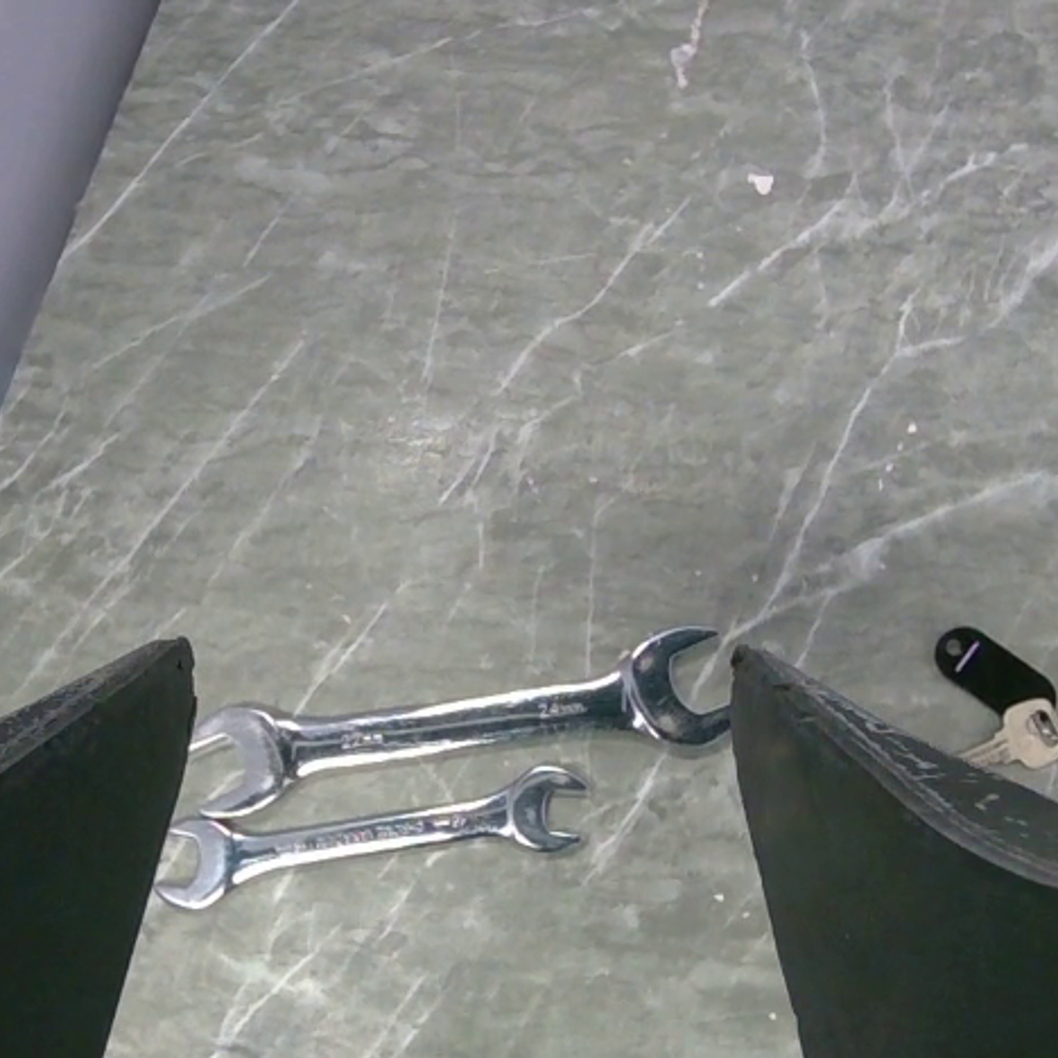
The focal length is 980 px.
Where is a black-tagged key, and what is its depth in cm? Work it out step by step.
Position in the image: (991, 670)
Opposite edges: (980, 631), (1023, 764)
Size in the image = √((1023 − 980)² + (764 − 631)²) = 140 px
True size ≈ 5.3 cm
Distance = focal length × true size ÷ size in the image = 980 × 5.3 ÷ 140 = 37.1 cm
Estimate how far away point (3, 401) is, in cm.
45.1
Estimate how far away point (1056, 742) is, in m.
0.37
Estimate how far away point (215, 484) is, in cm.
43.0
